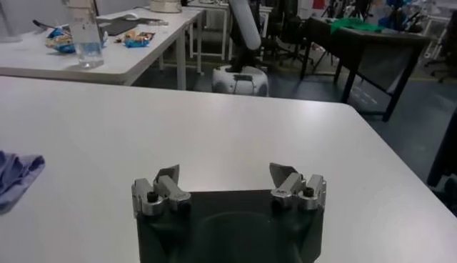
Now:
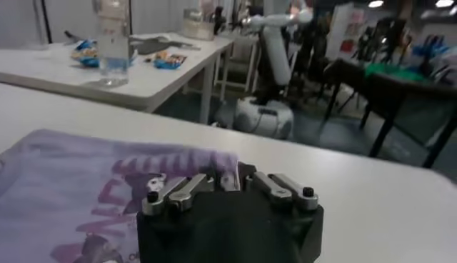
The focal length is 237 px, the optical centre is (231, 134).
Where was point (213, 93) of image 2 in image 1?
[188, 66]
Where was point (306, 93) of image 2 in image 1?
[281, 55]
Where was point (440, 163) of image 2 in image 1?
[404, 107]
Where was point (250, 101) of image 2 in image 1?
[226, 69]
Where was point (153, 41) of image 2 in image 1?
[121, 20]
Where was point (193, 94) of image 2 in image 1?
[170, 69]
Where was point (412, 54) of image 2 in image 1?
[385, 4]
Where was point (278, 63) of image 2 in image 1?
[247, 29]
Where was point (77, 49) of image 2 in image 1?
[50, 37]
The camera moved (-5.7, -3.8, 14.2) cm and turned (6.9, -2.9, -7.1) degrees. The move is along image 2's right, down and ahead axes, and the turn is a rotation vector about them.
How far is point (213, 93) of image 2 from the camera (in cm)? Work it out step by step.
In image 1: (188, 66)
Lens distortion: small
Without the rotation = (188, 66) rotated by (-6.9, 2.9, 7.1) degrees = (208, 92)
Shift in x = 208 - 213 = -5 px, too small to triangulate
Estimated depth: about 332.9 cm
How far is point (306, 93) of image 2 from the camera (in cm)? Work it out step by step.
In image 1: (281, 55)
Lens distortion: small
Without the rotation = (281, 55) rotated by (-6.9, 2.9, 7.1) degrees = (299, 92)
Shift in x = 299 - 306 = -7 px, too small to triangulate
Estimated depth: about 371.4 cm
